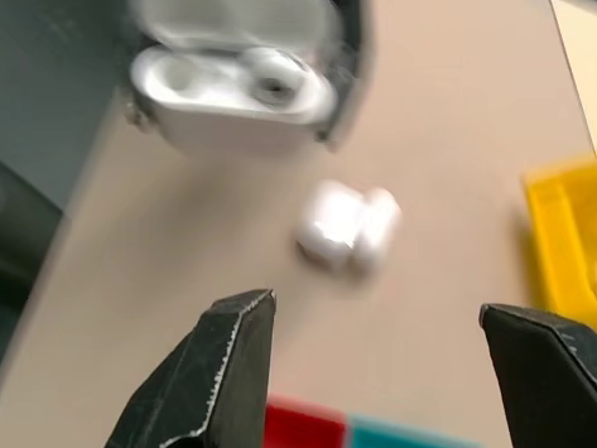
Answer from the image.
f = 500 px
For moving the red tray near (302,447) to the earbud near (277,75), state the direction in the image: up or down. up
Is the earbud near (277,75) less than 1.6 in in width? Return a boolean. true
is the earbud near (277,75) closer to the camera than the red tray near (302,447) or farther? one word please closer
